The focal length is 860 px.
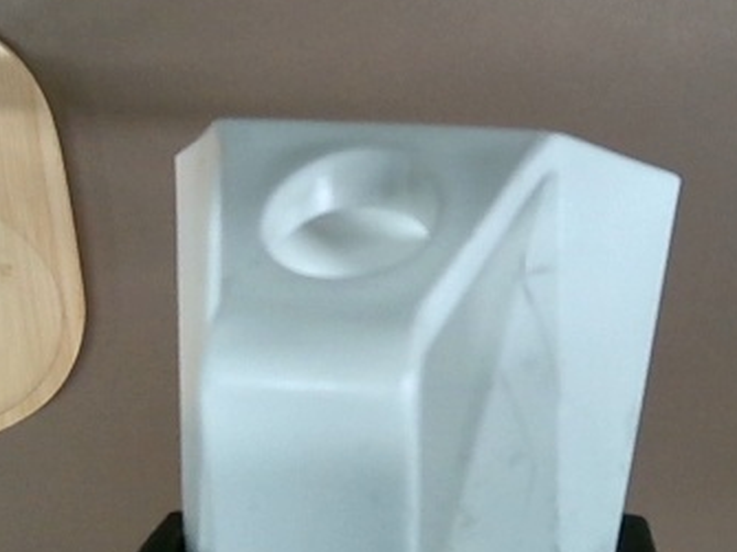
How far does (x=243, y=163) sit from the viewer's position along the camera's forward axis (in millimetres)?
110

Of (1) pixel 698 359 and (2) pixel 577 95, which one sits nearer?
(2) pixel 577 95

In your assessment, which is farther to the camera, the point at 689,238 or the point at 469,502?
the point at 689,238

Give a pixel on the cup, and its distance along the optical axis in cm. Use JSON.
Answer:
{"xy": [405, 425], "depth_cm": 9.2}

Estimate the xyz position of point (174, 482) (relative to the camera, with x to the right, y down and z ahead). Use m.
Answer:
(-0.111, 0.119, 0.508)

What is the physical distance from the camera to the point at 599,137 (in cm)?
50.2

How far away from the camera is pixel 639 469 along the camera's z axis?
566mm

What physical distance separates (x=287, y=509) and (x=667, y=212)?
0.240 ft

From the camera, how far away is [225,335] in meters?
0.094

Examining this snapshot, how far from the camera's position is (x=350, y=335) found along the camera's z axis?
93 mm

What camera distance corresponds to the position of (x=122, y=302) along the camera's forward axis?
0.477 m

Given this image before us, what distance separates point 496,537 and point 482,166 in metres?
0.052

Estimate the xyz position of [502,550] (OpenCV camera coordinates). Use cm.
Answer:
(1.9, 3.9, 12.0)

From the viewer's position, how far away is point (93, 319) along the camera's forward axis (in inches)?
18.75

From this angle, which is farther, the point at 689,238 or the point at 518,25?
the point at 689,238

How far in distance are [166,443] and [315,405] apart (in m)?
0.432

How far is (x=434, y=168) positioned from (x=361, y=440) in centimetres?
3.7

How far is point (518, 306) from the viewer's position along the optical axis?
0.111 m
